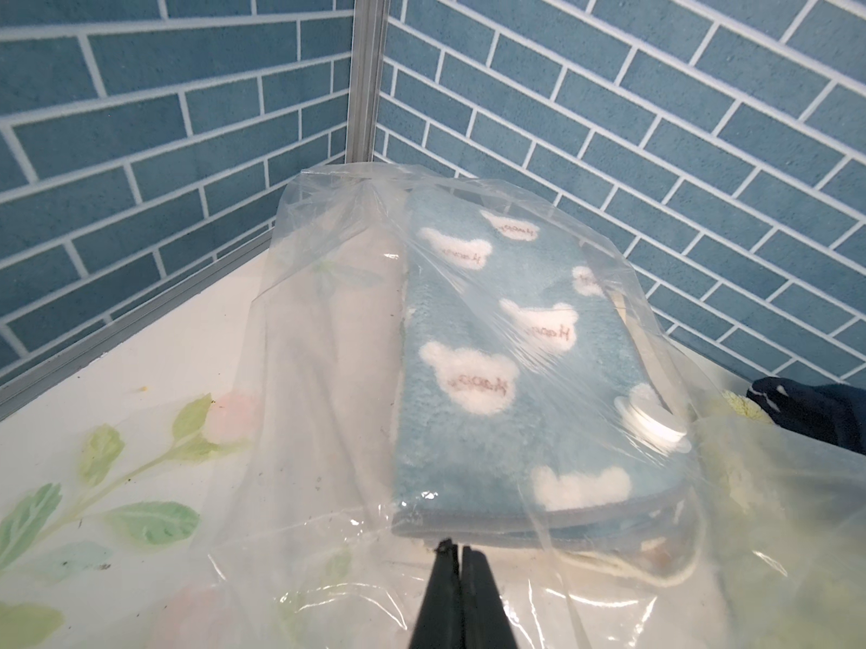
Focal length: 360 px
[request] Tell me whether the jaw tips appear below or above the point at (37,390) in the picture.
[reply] The jaw tips appear below the point at (37,390) in the picture.
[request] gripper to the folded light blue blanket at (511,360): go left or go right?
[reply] Going by the photo, right.
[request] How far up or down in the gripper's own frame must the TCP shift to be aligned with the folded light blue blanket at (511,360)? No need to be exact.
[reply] It's 0.04m down in the gripper's frame.
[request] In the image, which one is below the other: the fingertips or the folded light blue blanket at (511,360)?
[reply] In the image, the fingertips are below the folded light blue blanket at (511,360).
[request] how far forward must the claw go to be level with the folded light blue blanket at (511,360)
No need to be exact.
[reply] Looks like 0.18m.
